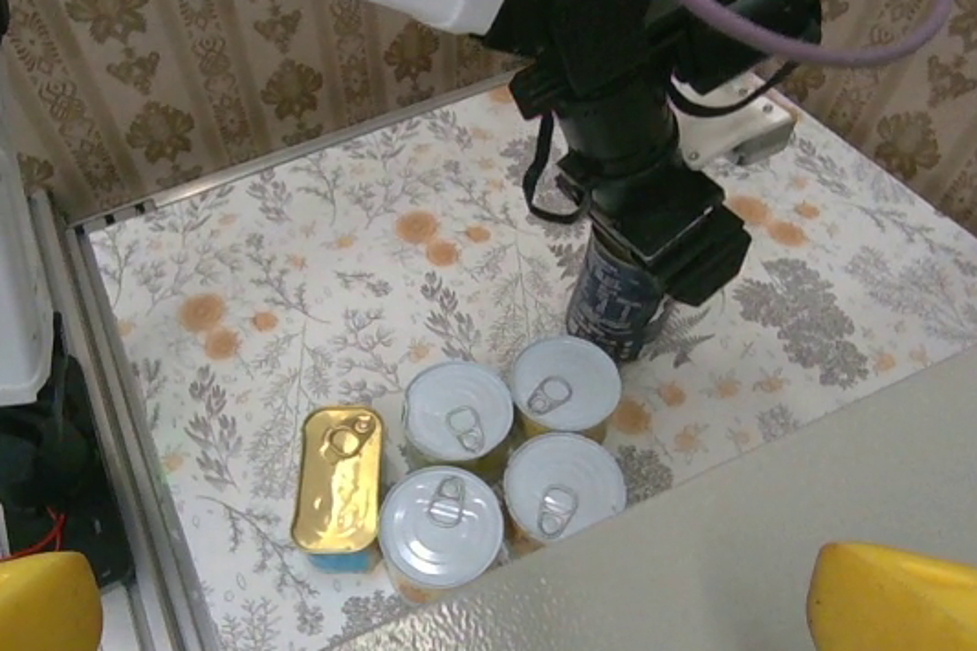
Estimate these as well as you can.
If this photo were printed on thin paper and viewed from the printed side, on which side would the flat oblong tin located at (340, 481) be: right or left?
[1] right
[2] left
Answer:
[2] left
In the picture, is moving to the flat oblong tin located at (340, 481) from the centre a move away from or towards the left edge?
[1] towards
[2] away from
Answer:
[1] towards
